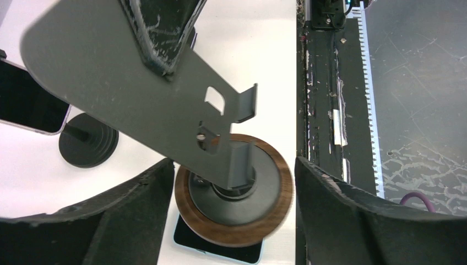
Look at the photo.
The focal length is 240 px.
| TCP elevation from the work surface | 282 mm |
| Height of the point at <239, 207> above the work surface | 248 mm |
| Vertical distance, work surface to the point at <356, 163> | 0 mm |
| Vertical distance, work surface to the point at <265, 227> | 248 mm |
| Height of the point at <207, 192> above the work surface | 248 mm |
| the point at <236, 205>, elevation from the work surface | 248 mm |
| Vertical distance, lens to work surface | 429 mm |
